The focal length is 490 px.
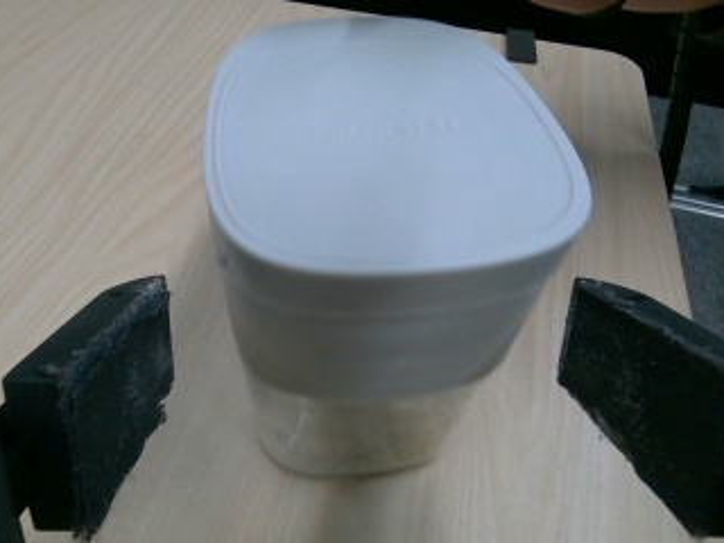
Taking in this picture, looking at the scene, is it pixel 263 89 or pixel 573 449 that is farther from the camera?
pixel 573 449

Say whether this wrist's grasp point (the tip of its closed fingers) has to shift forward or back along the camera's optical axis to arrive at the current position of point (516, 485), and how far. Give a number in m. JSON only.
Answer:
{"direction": "forward", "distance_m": 0.058}

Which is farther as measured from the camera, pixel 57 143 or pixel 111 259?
pixel 57 143

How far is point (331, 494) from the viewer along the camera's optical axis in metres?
0.164

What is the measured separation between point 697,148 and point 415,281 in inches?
62.21

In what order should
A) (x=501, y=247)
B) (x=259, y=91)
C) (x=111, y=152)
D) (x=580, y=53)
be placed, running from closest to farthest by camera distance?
1. (x=501, y=247)
2. (x=259, y=91)
3. (x=111, y=152)
4. (x=580, y=53)

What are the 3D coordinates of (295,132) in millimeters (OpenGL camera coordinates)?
(-14, 28, -99)

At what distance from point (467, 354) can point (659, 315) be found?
1.46 inches

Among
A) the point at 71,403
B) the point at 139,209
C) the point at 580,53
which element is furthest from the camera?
the point at 580,53

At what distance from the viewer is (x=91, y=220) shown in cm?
23.1

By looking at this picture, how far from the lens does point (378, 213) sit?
87mm

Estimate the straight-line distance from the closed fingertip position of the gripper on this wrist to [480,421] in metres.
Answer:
0.096

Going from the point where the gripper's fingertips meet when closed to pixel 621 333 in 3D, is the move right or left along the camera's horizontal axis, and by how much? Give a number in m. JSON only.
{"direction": "right", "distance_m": 0.039}

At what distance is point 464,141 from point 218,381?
0.133 meters

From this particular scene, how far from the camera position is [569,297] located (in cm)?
22.6

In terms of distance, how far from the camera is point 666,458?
0.239ft

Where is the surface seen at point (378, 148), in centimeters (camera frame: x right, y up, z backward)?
(0.3, 2.4, -9.8)

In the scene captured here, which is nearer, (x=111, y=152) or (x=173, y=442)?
(x=173, y=442)

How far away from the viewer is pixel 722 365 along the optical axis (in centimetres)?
6.7

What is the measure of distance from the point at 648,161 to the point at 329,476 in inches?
9.94

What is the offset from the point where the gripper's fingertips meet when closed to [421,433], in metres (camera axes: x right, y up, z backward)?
(0.018, -0.043, -0.041)

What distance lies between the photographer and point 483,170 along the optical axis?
9.6 centimetres

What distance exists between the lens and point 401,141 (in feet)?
0.327

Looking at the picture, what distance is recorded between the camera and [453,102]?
0.110m

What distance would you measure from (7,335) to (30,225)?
0.211 ft

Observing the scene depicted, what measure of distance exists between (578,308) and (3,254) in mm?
241

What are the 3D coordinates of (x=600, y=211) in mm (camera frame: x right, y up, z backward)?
(122, 31, -263)
